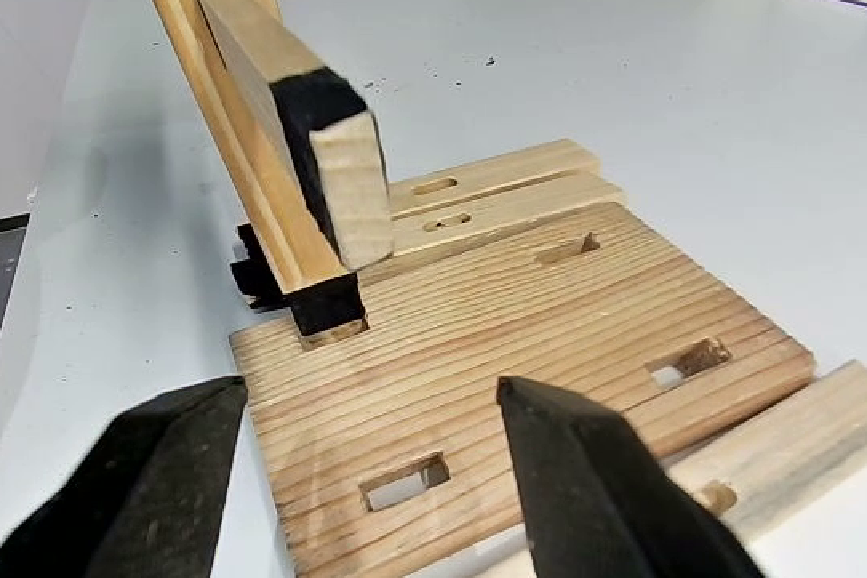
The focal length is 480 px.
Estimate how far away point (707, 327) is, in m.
0.222
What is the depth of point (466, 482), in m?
0.187
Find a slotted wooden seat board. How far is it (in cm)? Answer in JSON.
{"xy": [354, 413], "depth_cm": 21.0}
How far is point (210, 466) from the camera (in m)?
0.085
